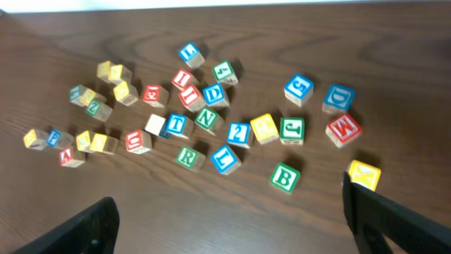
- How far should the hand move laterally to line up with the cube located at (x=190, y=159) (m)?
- Left 0.050 m
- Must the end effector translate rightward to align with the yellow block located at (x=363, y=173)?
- Yes
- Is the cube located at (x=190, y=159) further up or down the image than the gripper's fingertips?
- Up
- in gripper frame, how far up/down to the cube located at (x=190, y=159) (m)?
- Down 0.115 m
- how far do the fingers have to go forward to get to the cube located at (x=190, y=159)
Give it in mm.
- 217 mm
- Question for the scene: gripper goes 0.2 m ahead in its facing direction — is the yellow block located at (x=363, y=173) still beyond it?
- No
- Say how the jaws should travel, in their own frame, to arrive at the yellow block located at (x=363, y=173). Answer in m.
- Right 0.163 m; down 0.089 m; forward 0.147 m
